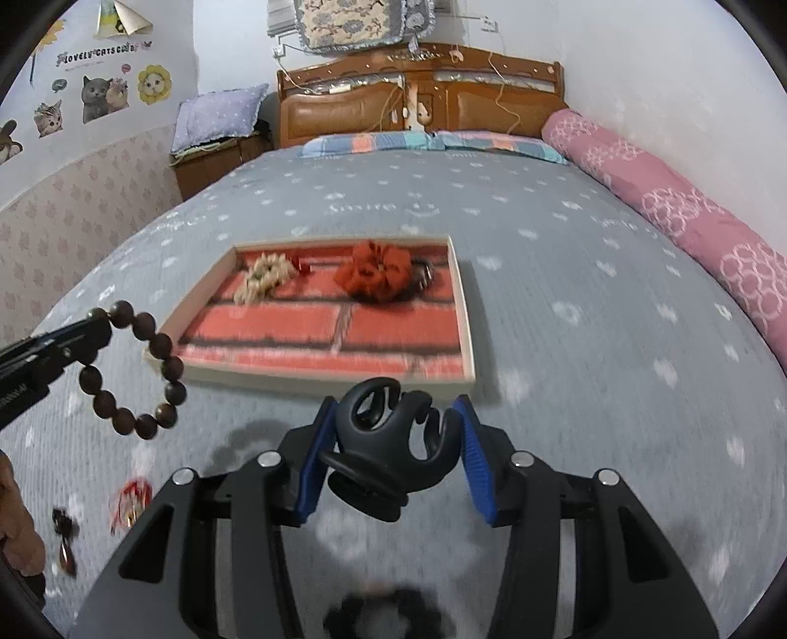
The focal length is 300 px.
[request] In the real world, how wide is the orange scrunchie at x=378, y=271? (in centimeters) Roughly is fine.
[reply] around 8 cm
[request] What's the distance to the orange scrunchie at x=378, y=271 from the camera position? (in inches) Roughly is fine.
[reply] around 13 in
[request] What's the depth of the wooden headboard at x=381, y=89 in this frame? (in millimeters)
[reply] around 1380 mm
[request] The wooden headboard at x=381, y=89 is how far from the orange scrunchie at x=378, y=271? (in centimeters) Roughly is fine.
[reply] around 168 cm
